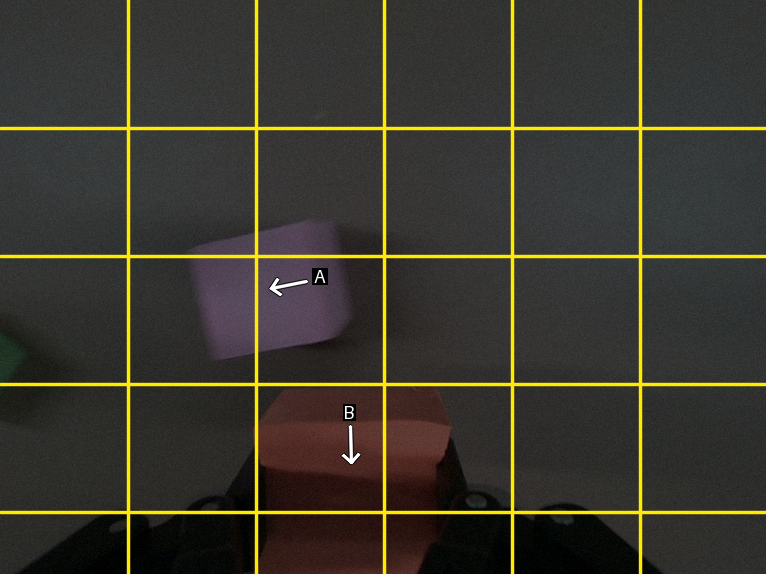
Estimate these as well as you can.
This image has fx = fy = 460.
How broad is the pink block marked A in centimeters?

5.9

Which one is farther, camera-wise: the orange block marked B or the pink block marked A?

pink block

